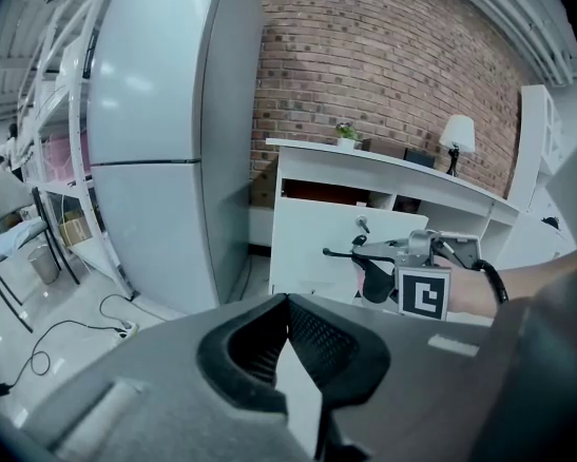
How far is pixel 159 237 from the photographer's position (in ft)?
1.403

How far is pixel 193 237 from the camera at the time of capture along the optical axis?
41.9 cm

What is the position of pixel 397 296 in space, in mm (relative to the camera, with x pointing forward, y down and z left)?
(163, 80, -128)

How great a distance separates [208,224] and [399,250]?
491 mm

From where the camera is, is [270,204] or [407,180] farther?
[270,204]

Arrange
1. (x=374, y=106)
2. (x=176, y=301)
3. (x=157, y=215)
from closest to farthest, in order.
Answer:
(x=157, y=215)
(x=176, y=301)
(x=374, y=106)

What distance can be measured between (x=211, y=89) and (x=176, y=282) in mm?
654

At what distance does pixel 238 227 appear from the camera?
2.665ft

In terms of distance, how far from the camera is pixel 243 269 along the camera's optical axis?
3.259 ft

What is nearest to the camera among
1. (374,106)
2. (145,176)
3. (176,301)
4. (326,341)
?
(326,341)

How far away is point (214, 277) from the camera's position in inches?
21.66

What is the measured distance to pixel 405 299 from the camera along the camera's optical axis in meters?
0.143

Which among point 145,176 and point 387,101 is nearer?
point 145,176

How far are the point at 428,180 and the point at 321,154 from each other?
0.325 metres

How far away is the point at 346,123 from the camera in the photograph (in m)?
0.646

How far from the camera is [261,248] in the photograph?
3.630ft

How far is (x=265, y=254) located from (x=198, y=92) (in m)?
0.995

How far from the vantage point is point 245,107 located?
0.575 metres

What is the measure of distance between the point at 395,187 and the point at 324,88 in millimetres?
722

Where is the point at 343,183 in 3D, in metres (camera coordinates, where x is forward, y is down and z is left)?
(0.382, -0.121, -0.140)

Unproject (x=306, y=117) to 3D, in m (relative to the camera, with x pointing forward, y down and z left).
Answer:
(0.749, -0.621, -0.100)

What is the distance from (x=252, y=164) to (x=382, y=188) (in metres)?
0.745
